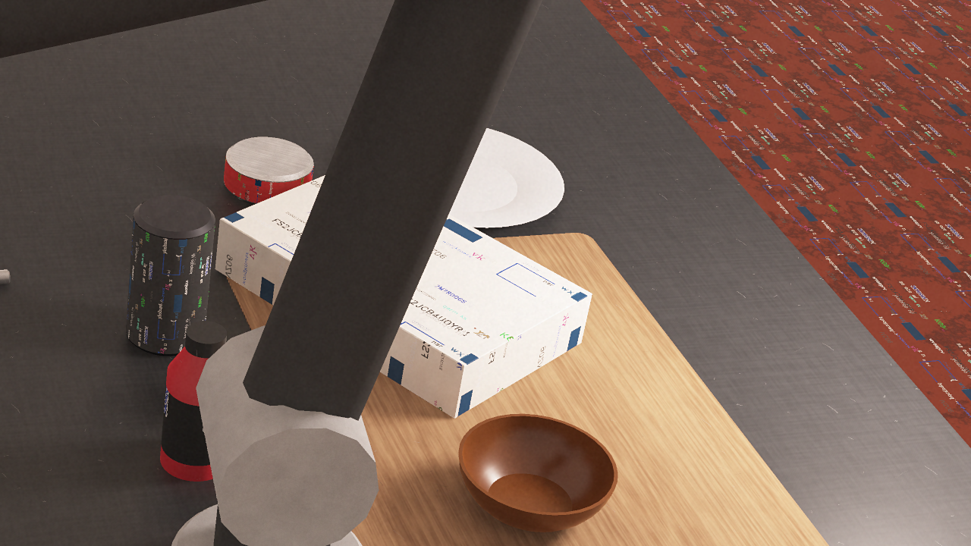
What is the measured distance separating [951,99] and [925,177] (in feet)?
1.397

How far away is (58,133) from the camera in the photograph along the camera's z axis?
182.3 cm

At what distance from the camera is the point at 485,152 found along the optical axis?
191.3 centimetres

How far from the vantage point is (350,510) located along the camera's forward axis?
1210 mm

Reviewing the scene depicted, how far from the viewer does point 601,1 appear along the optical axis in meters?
4.241

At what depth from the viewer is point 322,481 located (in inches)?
46.86

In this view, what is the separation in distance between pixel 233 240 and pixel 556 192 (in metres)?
0.374

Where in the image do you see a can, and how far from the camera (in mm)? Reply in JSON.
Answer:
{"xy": [265, 168], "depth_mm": 1757}

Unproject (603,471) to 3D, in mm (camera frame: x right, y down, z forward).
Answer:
(93, 156, 1441)

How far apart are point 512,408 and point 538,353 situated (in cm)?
6.6

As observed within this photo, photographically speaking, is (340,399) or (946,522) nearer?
(340,399)

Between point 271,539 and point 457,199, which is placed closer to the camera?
point 271,539

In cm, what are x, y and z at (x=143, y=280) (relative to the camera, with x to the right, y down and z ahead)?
(-27.8, 0.6, 149.6)

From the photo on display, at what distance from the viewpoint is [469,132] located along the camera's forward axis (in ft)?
3.603

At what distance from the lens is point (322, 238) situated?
3.723 ft

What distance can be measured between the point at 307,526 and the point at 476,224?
60.9cm

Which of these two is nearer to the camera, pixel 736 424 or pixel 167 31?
pixel 736 424

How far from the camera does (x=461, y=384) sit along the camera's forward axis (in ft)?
4.926
